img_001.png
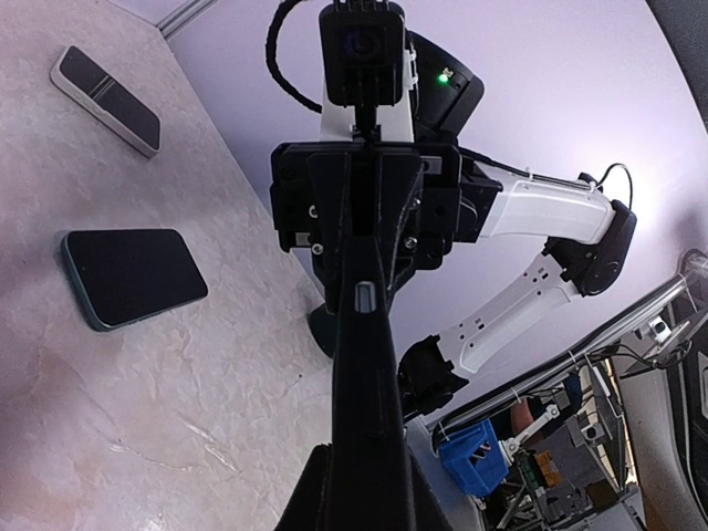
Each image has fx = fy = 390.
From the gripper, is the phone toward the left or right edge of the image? left
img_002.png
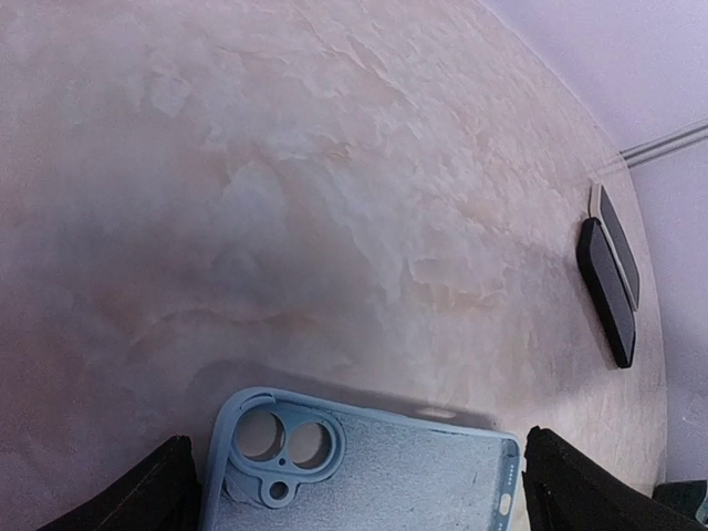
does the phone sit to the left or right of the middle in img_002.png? right
